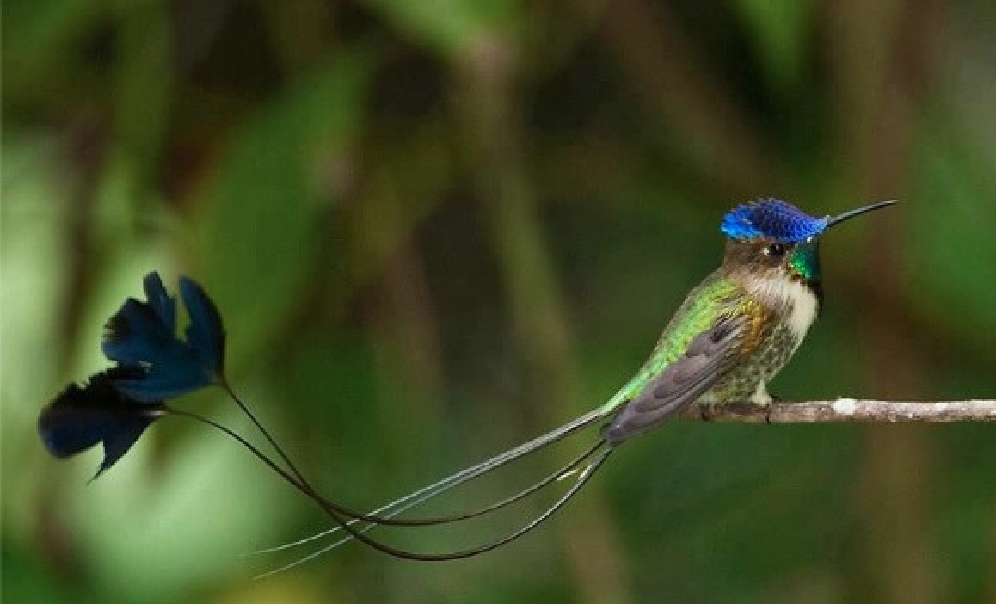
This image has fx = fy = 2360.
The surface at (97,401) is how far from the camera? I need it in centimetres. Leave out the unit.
45.6
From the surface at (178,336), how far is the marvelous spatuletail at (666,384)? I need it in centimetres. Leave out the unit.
9.4
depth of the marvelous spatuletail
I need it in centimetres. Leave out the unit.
44.8
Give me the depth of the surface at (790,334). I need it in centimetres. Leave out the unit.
46.0
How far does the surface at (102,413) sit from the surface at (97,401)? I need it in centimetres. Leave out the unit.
0.4
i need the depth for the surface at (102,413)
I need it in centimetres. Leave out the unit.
45.3
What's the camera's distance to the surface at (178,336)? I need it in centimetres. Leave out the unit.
45.2
